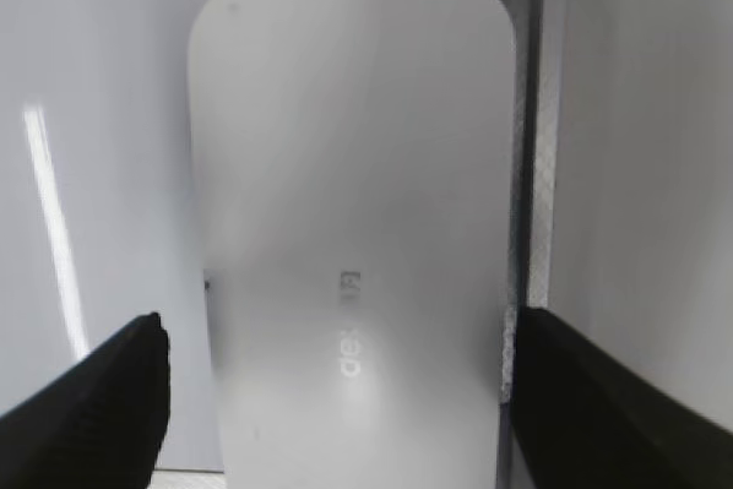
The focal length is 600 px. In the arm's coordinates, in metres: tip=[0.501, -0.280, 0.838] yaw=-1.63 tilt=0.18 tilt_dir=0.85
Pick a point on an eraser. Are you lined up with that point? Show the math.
Eraser: pixel (353, 237)
Spot straight below the gripper: (339, 345)
Offset right in the picture ≈ 0.003 m
Offset up in the picture ≈ 0.023 m
Picture right, in the arm's axes = (cos(yaw), sin(yaw)) = (cos(-1.63), sin(-1.63)) = (-0.059, -0.998)
Picture up, in the arm's axes = (-sin(yaw), cos(yaw)) = (0.998, -0.059)
Move = offset right * picture right + offset up * picture up = 0.003 * (-0.059, -0.998) + 0.023 * (0.998, -0.059) = (0.023, -0.004) m
New position = tip + move = (0.501, -0.280) + (0.023, -0.004) = (0.524, -0.284) m
Distance to move = sqrt(0.023^2 + (-0.004)^2) = 0.023 m
Lined up (within 0.02 m)? 0.023 >= 0.02, so no
